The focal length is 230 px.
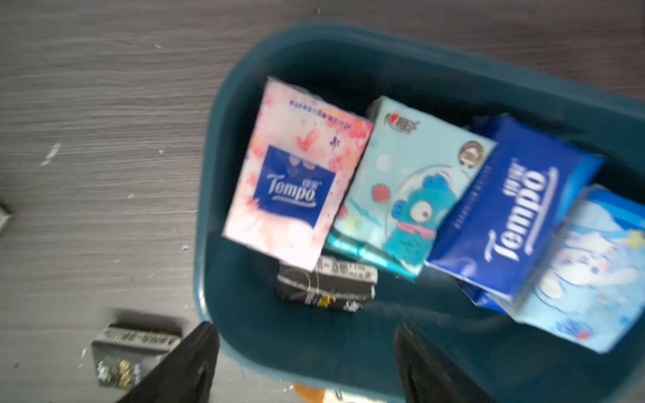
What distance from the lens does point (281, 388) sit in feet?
0.715

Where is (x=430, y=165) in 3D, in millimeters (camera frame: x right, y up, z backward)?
(51, 15, -98)

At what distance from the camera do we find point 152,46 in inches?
5.73

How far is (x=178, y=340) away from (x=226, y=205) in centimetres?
16.1

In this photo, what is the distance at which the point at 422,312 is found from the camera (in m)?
0.182

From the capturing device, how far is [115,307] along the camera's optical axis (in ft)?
0.659

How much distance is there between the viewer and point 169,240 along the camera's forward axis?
18.1 centimetres

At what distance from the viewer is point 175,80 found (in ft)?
0.494

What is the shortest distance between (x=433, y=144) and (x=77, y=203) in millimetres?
250

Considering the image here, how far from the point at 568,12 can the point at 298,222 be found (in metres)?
0.194

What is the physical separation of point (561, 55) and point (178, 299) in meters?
0.319

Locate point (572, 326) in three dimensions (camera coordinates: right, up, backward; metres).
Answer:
(0.133, -0.060, -0.116)

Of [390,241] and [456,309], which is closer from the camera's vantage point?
[390,241]

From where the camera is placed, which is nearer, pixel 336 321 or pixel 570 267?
pixel 570 267

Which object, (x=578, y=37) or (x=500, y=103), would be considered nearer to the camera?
(x=500, y=103)

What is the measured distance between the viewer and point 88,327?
0.208 metres

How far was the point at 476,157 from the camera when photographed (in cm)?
9.6

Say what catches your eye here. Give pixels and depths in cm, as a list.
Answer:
- pink pack [296,174]: 10.2 cm
